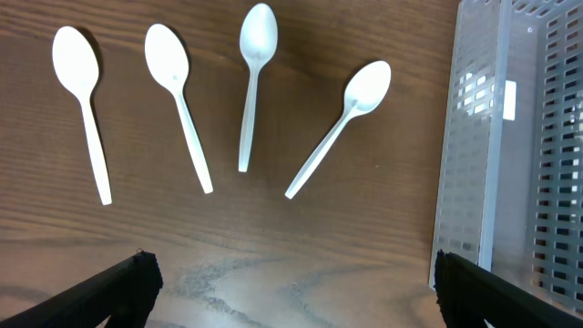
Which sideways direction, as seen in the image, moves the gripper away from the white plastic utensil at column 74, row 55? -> right
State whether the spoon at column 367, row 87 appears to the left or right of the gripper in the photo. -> right
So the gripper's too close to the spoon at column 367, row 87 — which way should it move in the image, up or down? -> down
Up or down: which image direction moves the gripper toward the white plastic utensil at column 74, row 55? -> up
